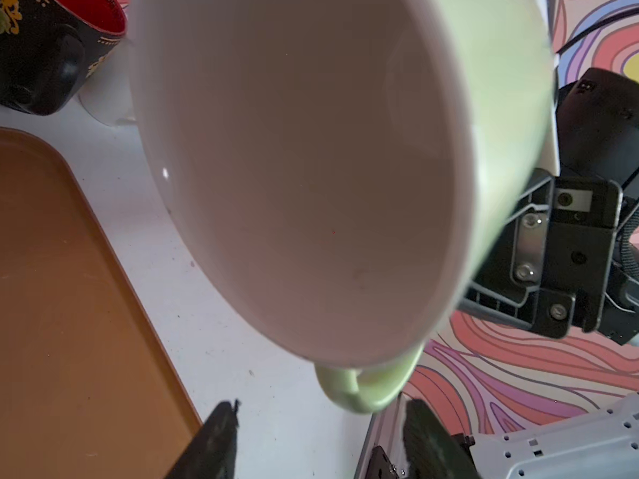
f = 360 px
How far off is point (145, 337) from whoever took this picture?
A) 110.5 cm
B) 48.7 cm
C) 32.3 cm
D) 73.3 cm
C) 32.3 cm

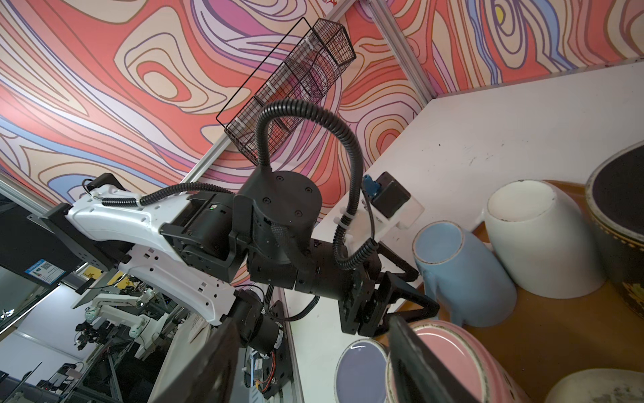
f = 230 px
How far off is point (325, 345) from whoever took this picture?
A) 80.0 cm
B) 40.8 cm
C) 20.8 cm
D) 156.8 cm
B) 40.8 cm

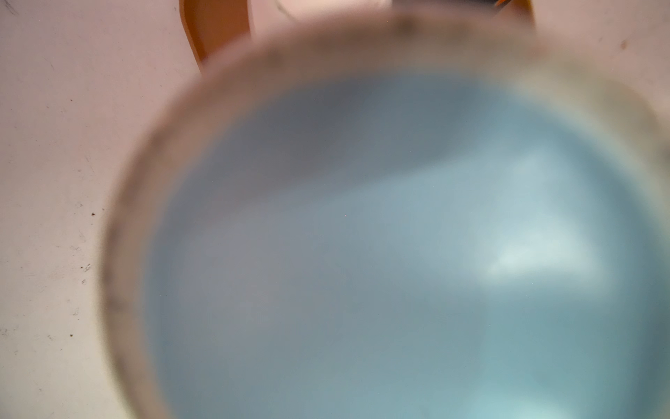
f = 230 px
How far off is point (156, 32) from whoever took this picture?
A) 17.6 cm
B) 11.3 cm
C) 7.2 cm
A) 17.6 cm

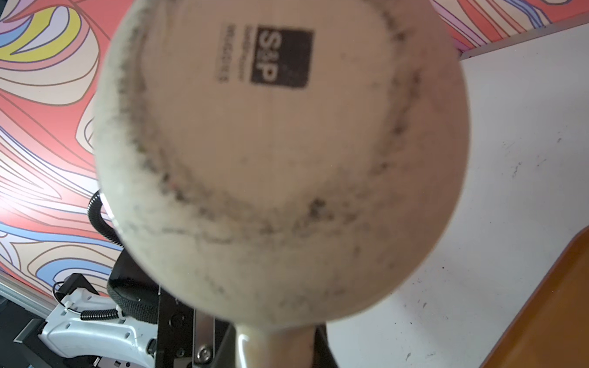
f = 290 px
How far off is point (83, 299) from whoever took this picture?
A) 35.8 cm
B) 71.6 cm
A) 35.8 cm

